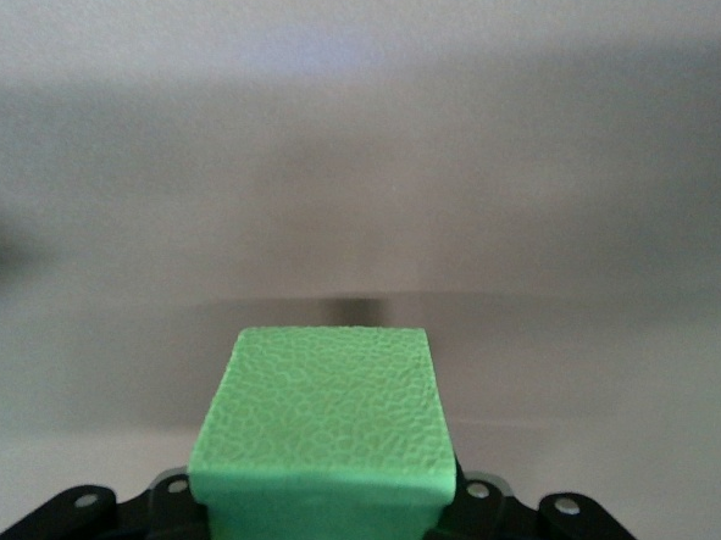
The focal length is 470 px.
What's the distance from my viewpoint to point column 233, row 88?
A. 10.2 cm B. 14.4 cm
B.
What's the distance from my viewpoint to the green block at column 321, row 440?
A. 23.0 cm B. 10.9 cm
B.
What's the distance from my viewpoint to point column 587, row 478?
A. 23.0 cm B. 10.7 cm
A.
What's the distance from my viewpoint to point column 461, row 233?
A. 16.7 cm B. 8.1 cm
A.
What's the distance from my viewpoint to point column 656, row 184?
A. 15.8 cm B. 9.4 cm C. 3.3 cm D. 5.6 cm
A.
